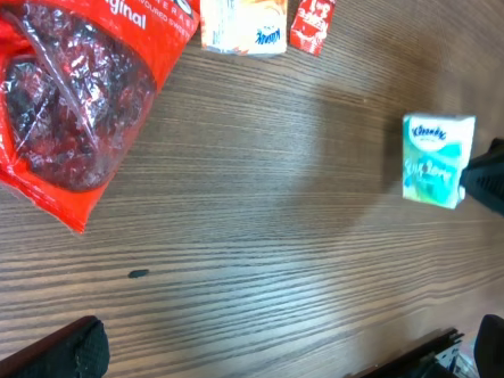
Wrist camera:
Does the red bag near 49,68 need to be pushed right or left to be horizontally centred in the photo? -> Right.
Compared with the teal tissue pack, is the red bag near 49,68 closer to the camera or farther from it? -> Closer.
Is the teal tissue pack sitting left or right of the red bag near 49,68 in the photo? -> Right.
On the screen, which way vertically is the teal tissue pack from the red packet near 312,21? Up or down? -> Down.
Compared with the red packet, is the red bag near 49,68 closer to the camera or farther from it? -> Closer.
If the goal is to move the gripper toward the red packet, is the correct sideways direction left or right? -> Right.
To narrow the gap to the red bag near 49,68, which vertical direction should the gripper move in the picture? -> Up.
